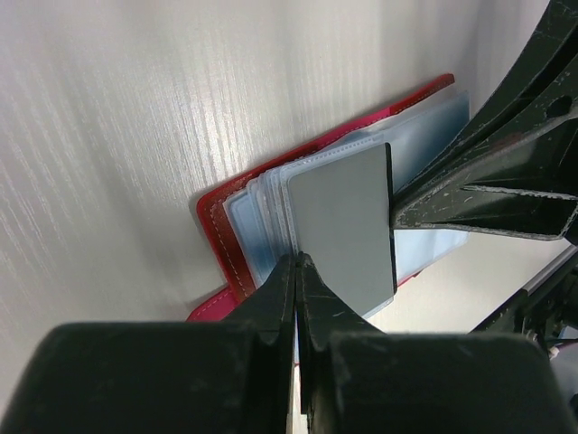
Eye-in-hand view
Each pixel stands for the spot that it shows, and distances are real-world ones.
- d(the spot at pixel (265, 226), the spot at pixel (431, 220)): 3.3 inches
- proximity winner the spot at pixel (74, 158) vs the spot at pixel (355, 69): the spot at pixel (74, 158)
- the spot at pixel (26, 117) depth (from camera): 3.7 inches
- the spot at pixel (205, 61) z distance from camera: 4.7 inches
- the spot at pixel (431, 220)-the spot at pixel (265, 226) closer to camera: the spot at pixel (265, 226)
